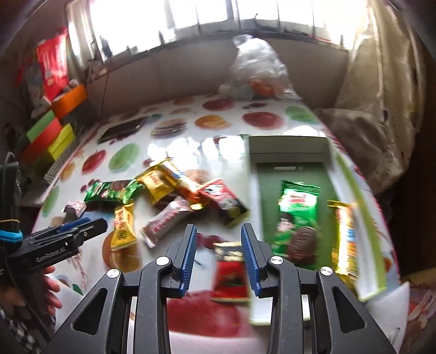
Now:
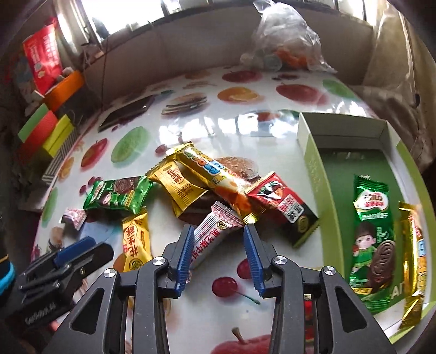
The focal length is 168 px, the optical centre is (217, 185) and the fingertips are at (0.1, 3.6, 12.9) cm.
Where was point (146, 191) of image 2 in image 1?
[134, 189]
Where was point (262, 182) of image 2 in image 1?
[209, 184]
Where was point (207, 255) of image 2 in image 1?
[171, 228]
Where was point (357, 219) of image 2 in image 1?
[280, 210]
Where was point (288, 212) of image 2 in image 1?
[222, 202]
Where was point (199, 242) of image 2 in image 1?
[163, 218]
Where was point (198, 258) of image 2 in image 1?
[163, 229]
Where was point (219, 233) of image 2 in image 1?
[177, 213]
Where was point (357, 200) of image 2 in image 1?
[282, 197]
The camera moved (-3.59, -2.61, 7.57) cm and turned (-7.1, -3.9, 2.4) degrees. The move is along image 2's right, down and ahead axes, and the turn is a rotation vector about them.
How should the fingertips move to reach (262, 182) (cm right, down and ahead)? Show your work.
Same point in image 1: (209, 184)
Lens distortion: small
Corrected for the turn = (209, 184) rotated by (7.1, 3.9, -2.4) degrees = (220, 163)
Parallax in x = 220 − 262 = -42 px
Pixels from centre = 220 − 217 = 3 px
Depth = (focal length × move right − pixels from centre × move ahead) ÷ parallax = (168 × (-3.59) − 3 × 7.57) ÷ (-42) = (-603.12 − 22.71) ÷ (-42) = -625.83 ÷ (-42) = 14.9 cm
Right of the camera = (x − centre x) × depth ÷ focal length = (262 − 217) × 14.9 ÷ 168 = 4.0 cm
Down from the camera = (y − centre y) × depth ÷ focal length = (182 − 185) × 14.9 ÷ 168 = -0.3 cm
Offset = (right, down, depth) − fingertips = (4.0, -0.3, 14.9) − (0.1, 3.6, 12.9) = (3.9, -3.9, 2.0) cm
Is that point where the fingertips would close? no
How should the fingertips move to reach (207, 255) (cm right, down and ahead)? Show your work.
Same point in image 1: (171, 228)
Lens distortion: small
Corrected for the turn = (171, 228) rotated by (7.1, 3.9, -2.4) degrees = (185, 207)
Parallax in y = 207 − 255 = -48 px
Pixels from centre = 207 − 185 = 22 px
Depth = (focal length × move down − pixels from centre × move ahead) ÷ parallax = (168 × (-2.61) − 22 × 7.57) ÷ (-48) = (-438.48 − 166.54) ÷ (-48) = -605.02 ÷ (-48) = 12.6 cm
Right of the camera ≈ -0.8 cm
Down from the camera ≈ 5.6 cm
Offset = (right, down, depth) − fingertips = (-0.8, 5.6, 12.6) − (0.1, 3.6, 12.9) = (-0.9, 2.0, -0.3) cm
Is that point where the fingertips would close? maybe
